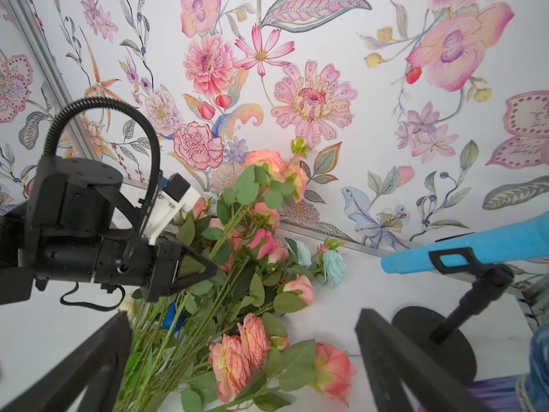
TCP to the mic at (476, 246) along tool axis (millimetres)	152
the mic at (476, 246) left-right relation to gripper	right
